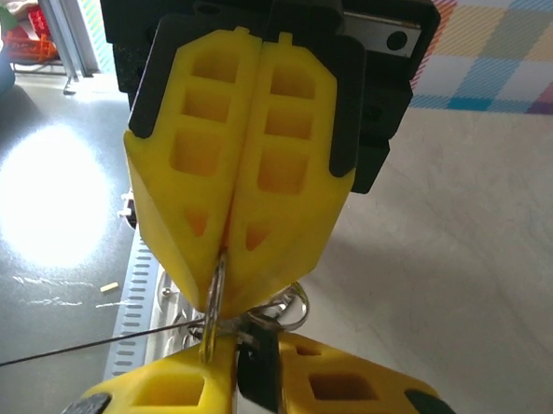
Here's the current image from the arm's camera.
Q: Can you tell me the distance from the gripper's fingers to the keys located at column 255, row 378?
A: 8 mm
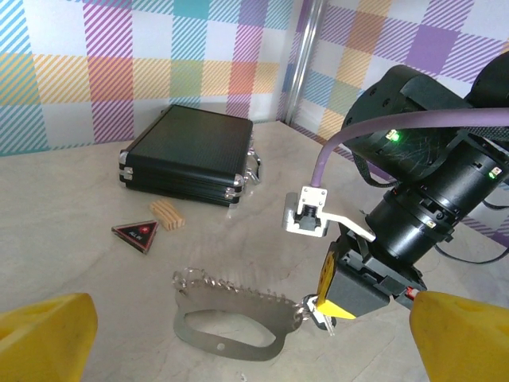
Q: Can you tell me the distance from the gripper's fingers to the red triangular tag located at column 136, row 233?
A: 384 mm
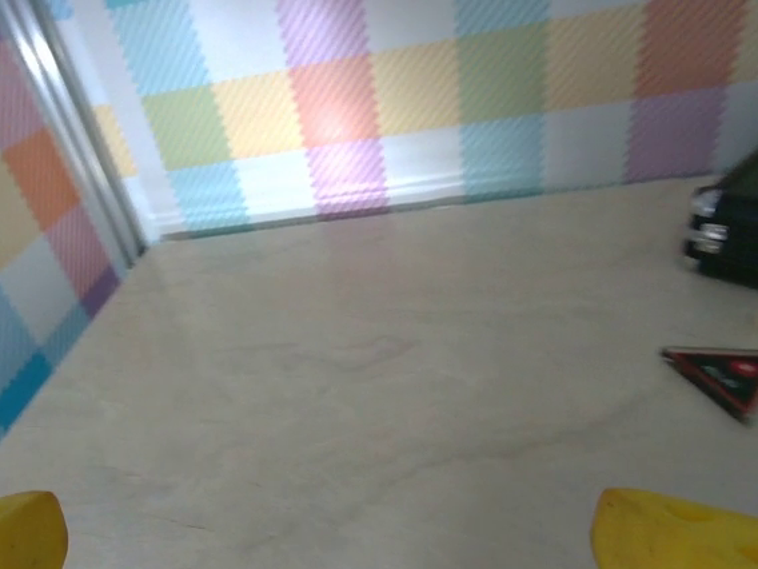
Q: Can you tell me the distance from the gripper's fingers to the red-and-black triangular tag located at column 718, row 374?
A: 331 mm
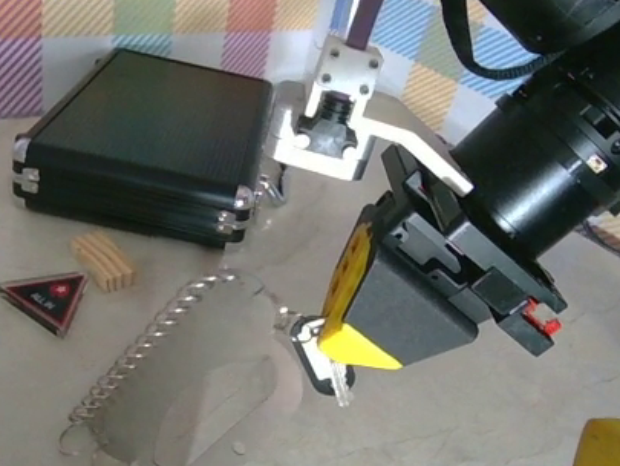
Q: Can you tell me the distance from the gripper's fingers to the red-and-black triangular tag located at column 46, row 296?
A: 382 mm
